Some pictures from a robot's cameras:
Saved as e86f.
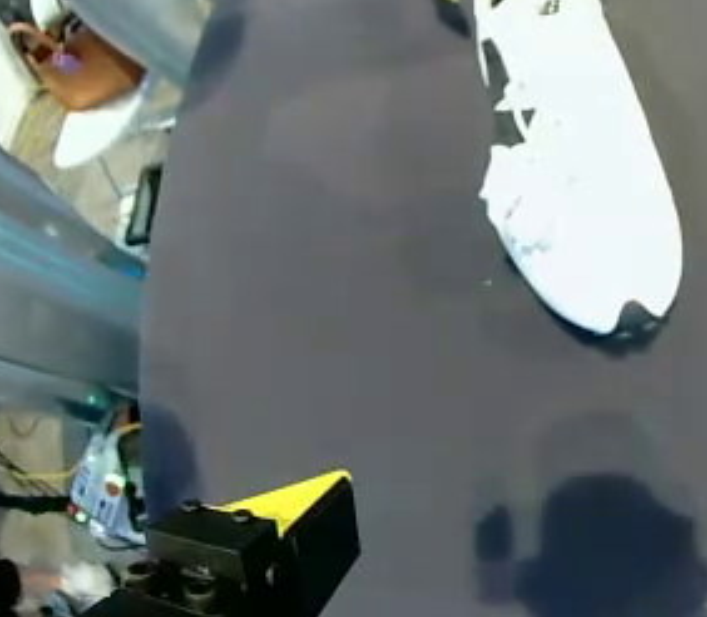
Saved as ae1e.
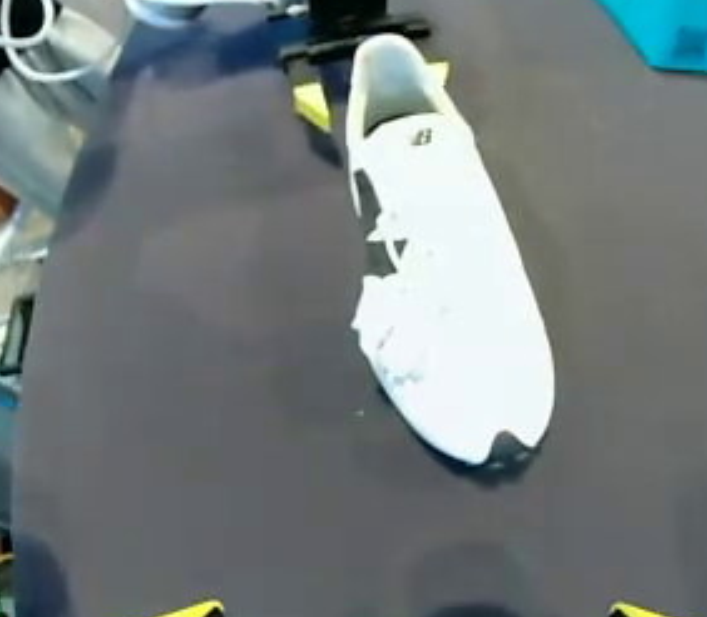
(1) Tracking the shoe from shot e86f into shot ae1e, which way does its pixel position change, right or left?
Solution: left
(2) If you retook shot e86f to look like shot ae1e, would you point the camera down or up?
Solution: up
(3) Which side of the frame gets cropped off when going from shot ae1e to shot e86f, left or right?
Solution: right
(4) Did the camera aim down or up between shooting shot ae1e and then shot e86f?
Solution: down
